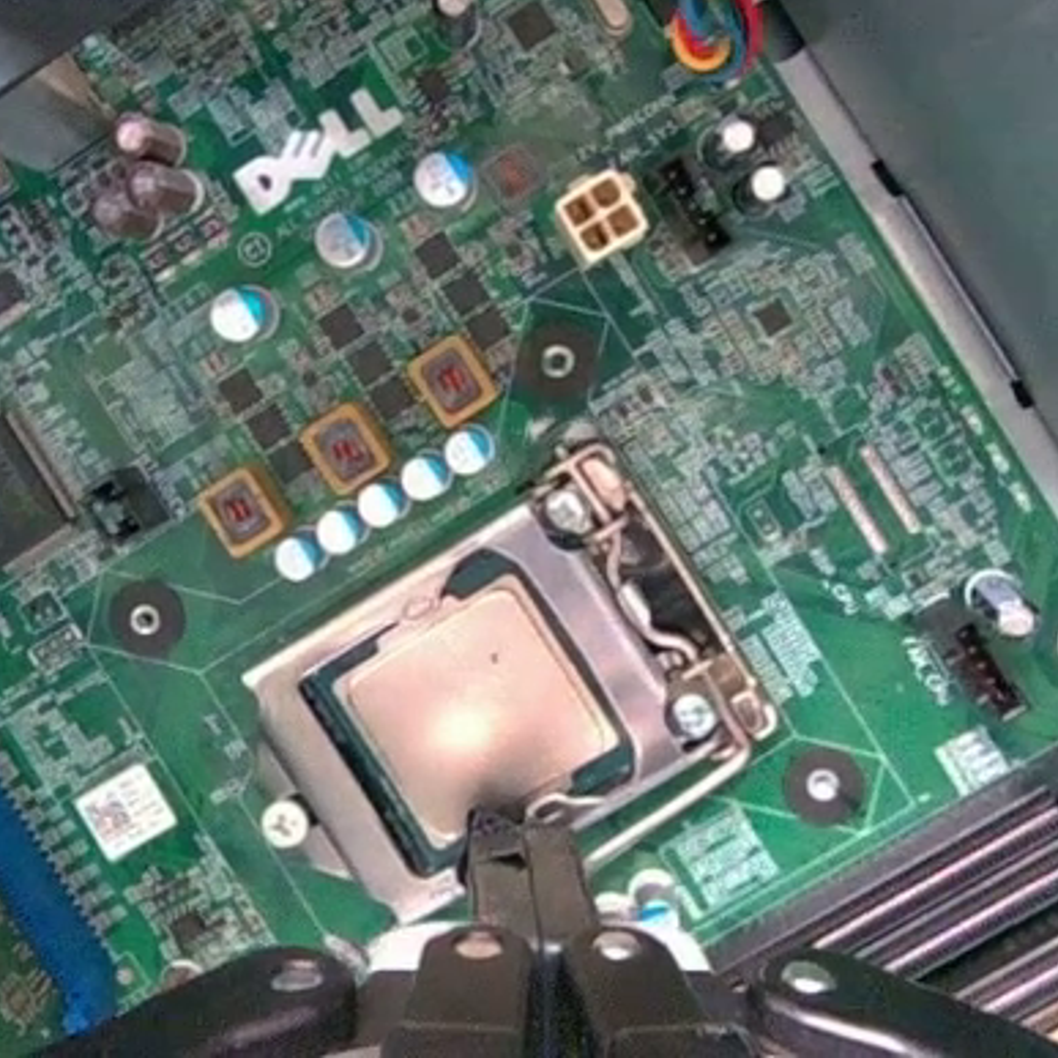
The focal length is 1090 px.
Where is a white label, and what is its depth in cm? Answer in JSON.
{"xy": [127, 810], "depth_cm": 17.1}
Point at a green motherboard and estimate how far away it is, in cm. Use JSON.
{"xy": [66, 471], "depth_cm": 17.0}
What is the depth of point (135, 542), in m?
0.169
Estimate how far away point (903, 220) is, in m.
0.165
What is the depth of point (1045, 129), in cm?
12.1
